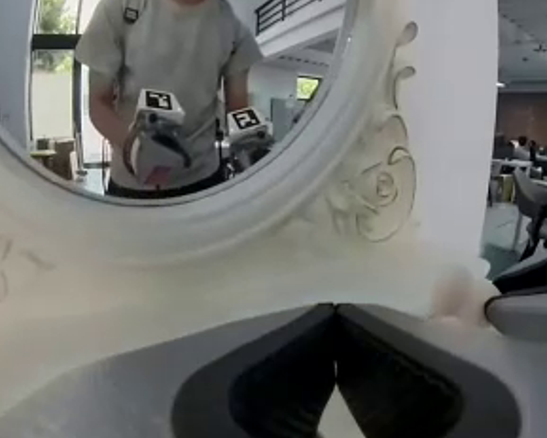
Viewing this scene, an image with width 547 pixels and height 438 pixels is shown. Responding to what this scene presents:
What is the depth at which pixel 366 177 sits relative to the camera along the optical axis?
1.094ft

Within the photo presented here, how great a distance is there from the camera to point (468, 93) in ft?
1.362

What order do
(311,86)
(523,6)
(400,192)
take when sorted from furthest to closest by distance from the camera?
(523,6)
(400,192)
(311,86)

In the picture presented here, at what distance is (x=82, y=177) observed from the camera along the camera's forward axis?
25.2 cm

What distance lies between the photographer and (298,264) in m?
0.342

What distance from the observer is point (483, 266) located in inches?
12.77

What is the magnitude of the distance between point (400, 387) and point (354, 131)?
0.282 meters

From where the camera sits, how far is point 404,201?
38.1 cm

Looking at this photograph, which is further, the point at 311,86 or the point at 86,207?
the point at 311,86

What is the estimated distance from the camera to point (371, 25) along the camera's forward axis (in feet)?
0.888

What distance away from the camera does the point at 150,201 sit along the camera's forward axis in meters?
0.276

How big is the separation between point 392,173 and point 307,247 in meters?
0.152

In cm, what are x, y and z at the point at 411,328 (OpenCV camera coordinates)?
(4.1, 3.5, 8.1)

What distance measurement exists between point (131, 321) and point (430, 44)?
518 millimetres

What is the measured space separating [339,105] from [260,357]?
278mm

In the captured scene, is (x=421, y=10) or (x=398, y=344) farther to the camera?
(x=421, y=10)

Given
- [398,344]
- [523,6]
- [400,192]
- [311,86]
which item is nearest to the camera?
[398,344]

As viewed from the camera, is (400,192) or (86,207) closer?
(86,207)

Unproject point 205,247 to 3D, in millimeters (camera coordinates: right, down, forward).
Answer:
(-64, 27, 276)

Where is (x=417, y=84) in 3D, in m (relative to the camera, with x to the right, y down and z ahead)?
(0.199, -0.187, 0.337)

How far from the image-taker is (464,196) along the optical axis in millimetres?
494

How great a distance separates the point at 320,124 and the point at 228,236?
0.498 ft

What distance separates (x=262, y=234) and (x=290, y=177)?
0.215 feet
